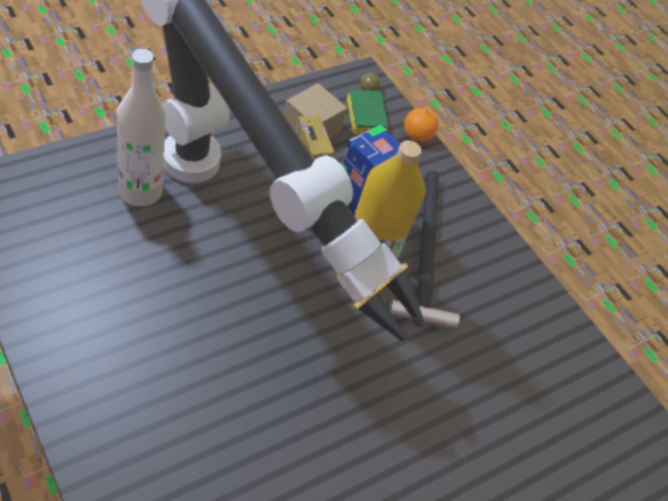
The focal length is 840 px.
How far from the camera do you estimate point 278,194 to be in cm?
116.8

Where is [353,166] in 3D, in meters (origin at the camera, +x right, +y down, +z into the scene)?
(0.032, -0.136, 1.365)

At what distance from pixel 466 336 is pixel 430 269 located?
0.127 meters

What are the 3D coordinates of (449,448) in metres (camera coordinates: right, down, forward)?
(0.170, 0.293, 1.265)

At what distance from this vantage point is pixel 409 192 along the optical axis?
120.9cm

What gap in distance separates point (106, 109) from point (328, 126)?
1045mm

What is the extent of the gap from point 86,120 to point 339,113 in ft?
3.460

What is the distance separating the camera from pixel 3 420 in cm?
177.4

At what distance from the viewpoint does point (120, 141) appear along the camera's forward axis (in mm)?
1315

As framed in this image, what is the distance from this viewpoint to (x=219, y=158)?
1477mm

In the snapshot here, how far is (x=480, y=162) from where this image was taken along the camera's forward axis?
2.526m

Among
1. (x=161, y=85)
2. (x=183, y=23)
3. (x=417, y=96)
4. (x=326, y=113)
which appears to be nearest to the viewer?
(x=183, y=23)

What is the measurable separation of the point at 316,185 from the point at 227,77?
0.703ft

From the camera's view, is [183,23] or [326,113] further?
[326,113]

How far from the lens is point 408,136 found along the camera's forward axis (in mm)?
1627

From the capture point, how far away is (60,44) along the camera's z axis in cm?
249.1

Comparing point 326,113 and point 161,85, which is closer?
point 326,113

